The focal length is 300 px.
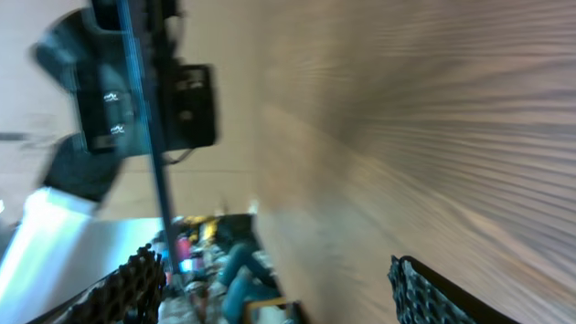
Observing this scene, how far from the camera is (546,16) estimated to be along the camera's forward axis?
0.632ft

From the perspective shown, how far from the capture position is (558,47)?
0.187 metres

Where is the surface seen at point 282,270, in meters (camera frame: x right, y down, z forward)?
(-0.013, 0.241, 0.658)

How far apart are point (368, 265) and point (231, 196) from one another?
71.4 centimetres

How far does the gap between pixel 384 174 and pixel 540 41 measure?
7.10 inches

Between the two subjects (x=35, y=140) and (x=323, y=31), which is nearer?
(x=323, y=31)

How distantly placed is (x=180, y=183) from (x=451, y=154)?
0.888 m

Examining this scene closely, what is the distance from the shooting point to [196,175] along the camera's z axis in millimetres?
974

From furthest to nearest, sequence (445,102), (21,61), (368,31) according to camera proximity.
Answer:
(21,61), (368,31), (445,102)

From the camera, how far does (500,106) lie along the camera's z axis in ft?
0.719

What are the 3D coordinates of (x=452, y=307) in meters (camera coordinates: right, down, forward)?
(0.036, 0.032, 0.065)

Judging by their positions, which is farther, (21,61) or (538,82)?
(21,61)

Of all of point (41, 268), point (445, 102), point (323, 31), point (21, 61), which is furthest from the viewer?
point (21, 61)

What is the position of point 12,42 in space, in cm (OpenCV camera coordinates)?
(-66.4, -28.9, 69.9)

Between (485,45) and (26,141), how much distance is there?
0.983 m

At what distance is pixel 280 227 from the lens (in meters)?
0.669

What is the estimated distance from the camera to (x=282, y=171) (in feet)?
2.124

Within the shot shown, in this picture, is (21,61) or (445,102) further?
(21,61)

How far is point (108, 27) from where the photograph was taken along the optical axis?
20.3cm

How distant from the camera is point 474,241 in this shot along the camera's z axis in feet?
0.784

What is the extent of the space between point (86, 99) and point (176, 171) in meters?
0.795

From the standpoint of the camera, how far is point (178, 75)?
0.759 feet

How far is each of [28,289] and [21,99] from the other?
670 mm
